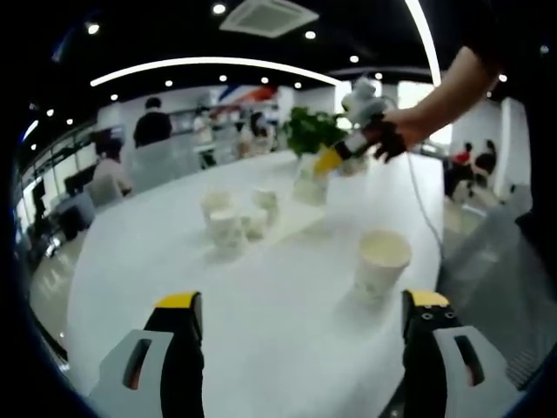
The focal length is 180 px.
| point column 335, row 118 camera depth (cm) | 72.5 |
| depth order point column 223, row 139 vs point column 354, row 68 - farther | point column 354, row 68 |
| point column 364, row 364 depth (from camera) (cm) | 15.0 |
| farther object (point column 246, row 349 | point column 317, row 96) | point column 317, row 96 |
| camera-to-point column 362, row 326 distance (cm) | 19.9 |
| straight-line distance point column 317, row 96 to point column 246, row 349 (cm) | 635.1 |
